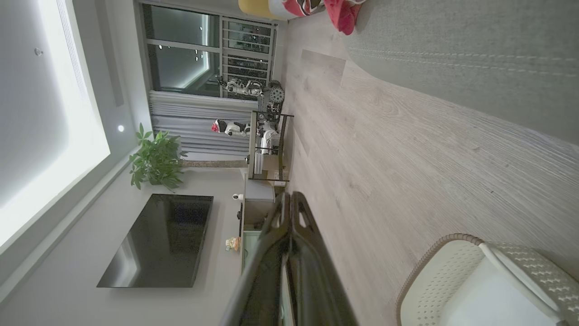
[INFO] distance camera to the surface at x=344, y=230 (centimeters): 114.1
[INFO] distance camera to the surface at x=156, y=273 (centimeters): 206.8
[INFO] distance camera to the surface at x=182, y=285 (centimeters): 198.3
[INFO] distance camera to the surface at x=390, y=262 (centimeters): 77.0
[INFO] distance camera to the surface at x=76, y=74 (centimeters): 265.1
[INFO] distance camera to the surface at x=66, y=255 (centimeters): 217.4
